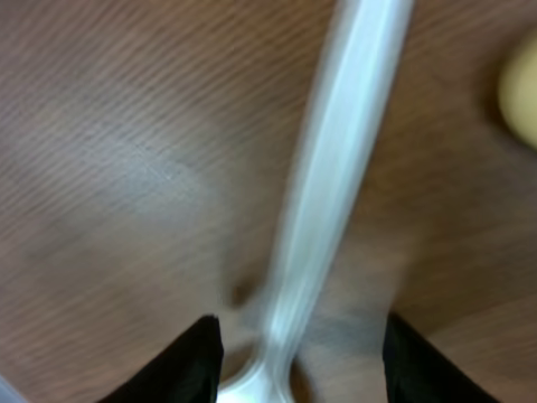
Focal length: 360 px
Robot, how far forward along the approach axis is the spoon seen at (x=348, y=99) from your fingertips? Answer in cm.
To be level with the spoon, the gripper must still advance 0.5 centimeters.
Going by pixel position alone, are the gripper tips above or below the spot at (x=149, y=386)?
The gripper tips appear above the spot at (x=149, y=386) in the photo.
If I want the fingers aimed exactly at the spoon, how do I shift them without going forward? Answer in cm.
In the wrist camera view, aligning the jaws with the spoon takes a move of 1.0 centimeters right and 5.9 centimeters up.
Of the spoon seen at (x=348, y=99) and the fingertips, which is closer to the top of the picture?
The spoon seen at (x=348, y=99) is nearer the top of the picture than the fingertips.
